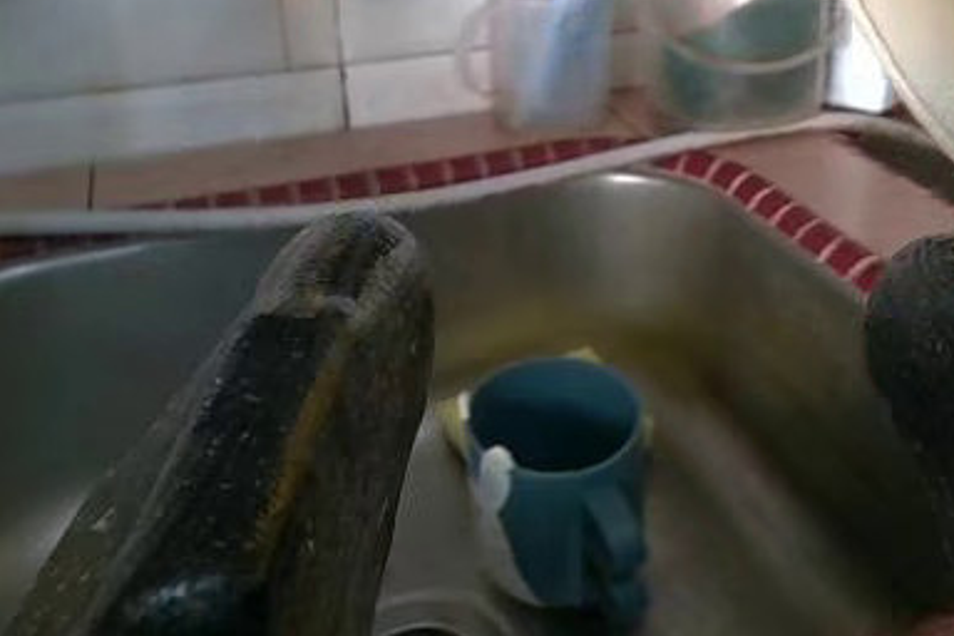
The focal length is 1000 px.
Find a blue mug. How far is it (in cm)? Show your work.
Position in the image: (555, 423)
Edge pixels: (556, 358), (556, 607)
Apparent size = 607 - 358 = 249 px
Real size: about 10.8 cm
Distance = focal length * real size / apparent size = 1000 * 10.8 / 249 = 43.4 cm
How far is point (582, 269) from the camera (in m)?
0.55
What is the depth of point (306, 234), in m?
0.10
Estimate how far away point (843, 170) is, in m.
0.52
